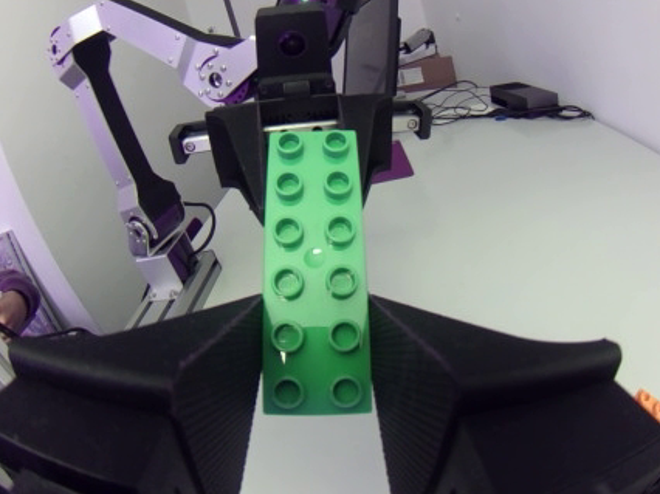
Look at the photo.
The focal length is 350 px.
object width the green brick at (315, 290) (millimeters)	31
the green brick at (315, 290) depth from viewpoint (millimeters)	106
